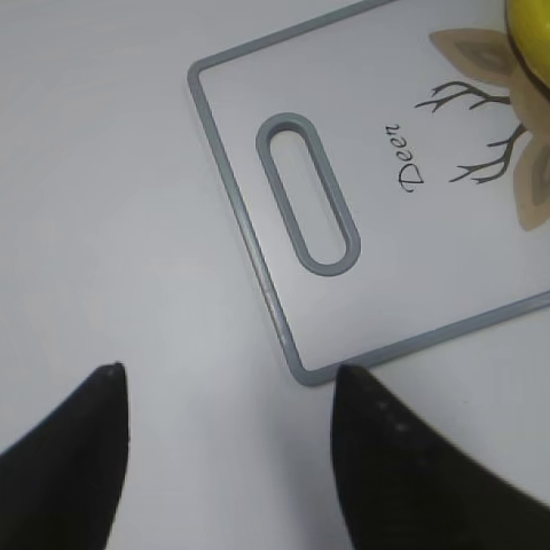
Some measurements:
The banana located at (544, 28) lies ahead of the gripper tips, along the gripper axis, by 26 cm.
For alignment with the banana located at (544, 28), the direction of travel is right.
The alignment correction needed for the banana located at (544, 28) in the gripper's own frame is 19 cm to the right and 8 cm up.
